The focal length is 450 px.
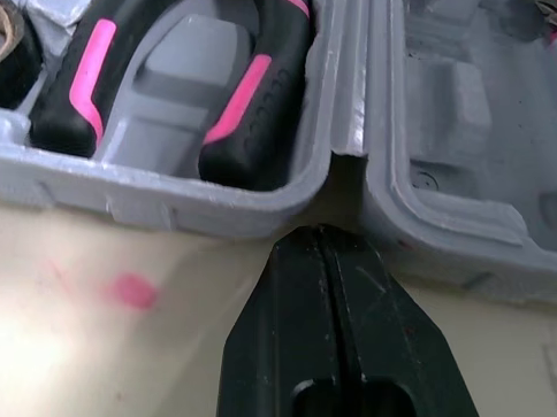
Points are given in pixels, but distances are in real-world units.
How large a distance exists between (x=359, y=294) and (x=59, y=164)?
54 millimetres

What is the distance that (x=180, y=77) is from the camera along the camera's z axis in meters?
0.106

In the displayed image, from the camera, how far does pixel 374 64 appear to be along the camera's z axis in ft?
0.337

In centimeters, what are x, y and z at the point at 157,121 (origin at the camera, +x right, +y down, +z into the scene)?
(-2.8, -2.0, 10.3)

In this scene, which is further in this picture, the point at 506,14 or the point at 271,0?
the point at 506,14

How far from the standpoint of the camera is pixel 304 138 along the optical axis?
0.296ft

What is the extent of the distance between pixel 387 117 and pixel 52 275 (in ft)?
0.244

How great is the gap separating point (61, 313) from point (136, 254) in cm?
1.7

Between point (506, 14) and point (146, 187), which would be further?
point (506, 14)

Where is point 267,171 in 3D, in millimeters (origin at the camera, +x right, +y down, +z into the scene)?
(-2, -7, 88)

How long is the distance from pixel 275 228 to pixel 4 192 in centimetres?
5.4

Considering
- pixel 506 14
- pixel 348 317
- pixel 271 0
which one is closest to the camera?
pixel 348 317

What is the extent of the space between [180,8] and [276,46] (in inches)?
1.44

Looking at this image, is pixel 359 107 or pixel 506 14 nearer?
pixel 359 107

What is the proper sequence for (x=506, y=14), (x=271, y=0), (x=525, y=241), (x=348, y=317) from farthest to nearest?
(x=506, y=14), (x=271, y=0), (x=525, y=241), (x=348, y=317)

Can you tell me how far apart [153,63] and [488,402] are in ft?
0.334

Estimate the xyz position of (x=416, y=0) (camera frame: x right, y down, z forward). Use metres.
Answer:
(0.042, -0.063, 0.135)

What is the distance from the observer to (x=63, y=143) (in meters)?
0.086

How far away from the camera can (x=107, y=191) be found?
80mm

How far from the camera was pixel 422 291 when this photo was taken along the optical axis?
0.310ft

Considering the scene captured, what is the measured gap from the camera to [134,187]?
7.7cm

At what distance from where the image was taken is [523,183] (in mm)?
110

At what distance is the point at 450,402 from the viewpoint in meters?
0.056
